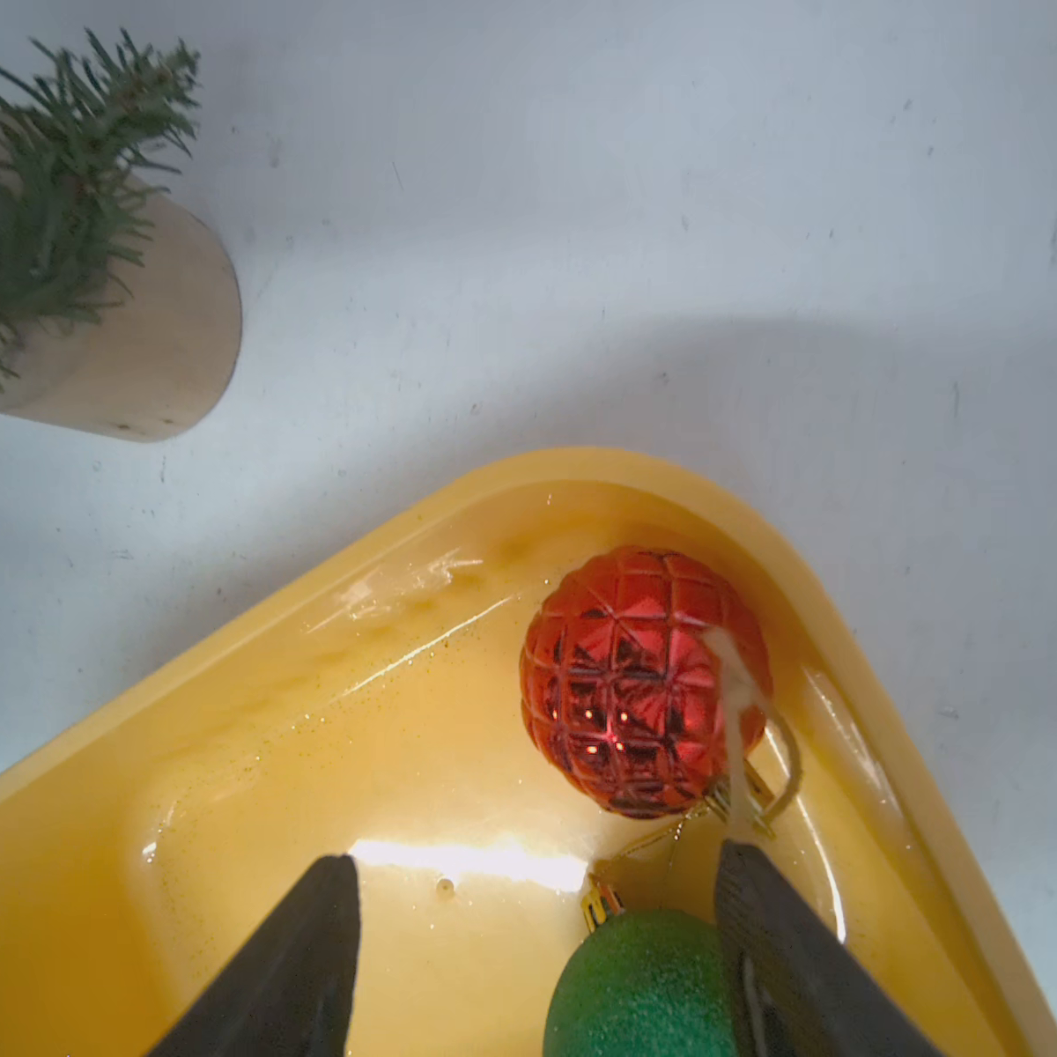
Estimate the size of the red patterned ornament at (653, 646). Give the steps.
Real span ~ 5.2 cm
Edges: (580, 790), (697, 561)
Span in the image = sqrt((697 - 580)**2 + (790 - 561)**2) = 257 px
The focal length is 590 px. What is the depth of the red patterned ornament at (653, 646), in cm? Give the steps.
Distance = focal length * real span / span in the image = 590 * 5.2 / 257 = 11.9 cm
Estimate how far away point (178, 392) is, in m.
0.18
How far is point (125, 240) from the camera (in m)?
0.15
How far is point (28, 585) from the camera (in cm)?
21.9
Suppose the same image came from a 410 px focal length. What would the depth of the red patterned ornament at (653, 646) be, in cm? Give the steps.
Distance = focal length * real span / span in the image = 410 * 5.2 / 257 = 8.3 cm
